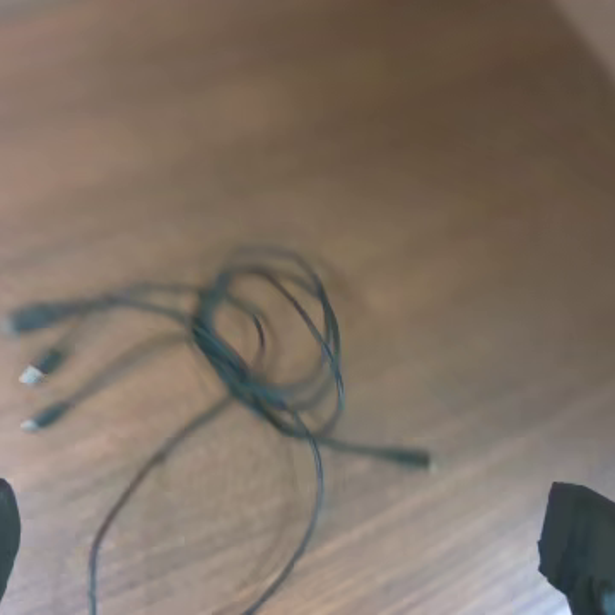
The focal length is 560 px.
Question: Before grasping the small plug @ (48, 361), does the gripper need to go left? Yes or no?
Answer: yes

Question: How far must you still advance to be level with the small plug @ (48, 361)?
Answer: Depth-wise, along the approach, the small plug @ (48, 361) lies in front of the fingers by 26.4 centimetres.

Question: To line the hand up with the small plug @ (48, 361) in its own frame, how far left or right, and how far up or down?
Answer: The alignment correction needed for the small plug @ (48, 361) in the end effector's frame is 17.0 centimetres to the left and 12.5 centimetres down.

